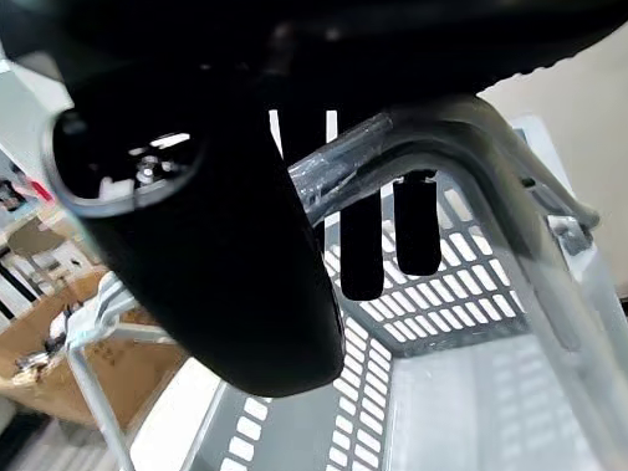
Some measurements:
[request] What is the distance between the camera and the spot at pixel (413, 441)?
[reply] 38.7 cm
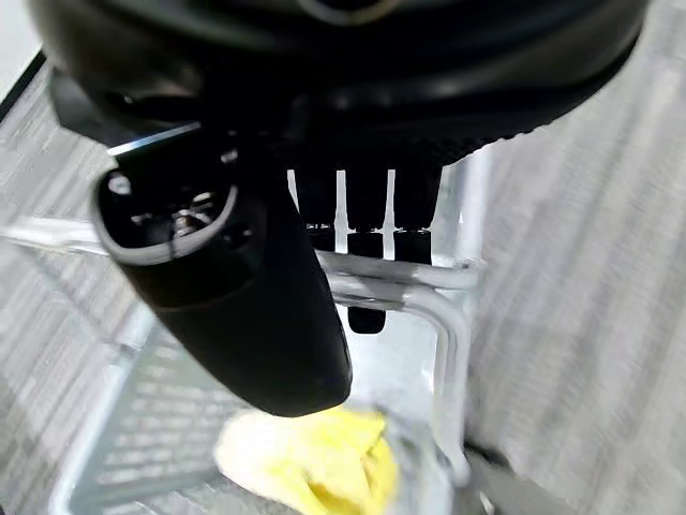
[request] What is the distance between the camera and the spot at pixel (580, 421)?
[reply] 49.6 cm
